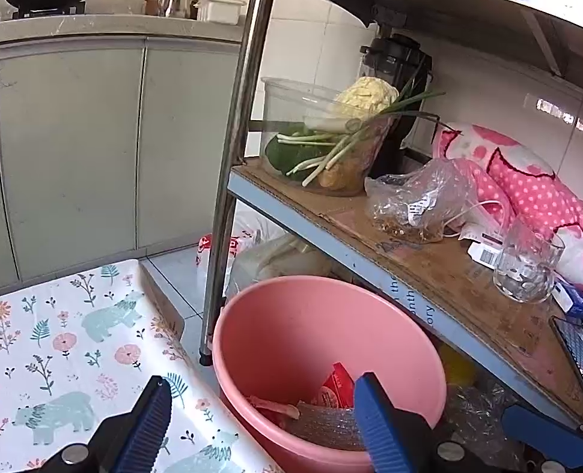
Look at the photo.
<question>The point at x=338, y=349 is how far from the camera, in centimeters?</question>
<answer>around 44.2 centimeters</answer>
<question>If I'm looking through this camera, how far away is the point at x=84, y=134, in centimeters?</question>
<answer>around 82.6 centimeters</answer>
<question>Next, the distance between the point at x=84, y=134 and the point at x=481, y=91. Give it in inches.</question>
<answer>around 36.6 inches</answer>
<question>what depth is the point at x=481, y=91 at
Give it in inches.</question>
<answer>around 25.5 inches</answer>
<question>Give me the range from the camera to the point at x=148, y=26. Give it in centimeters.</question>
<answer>around 79.2 centimeters</answer>
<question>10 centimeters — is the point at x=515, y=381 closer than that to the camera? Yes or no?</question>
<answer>no</answer>
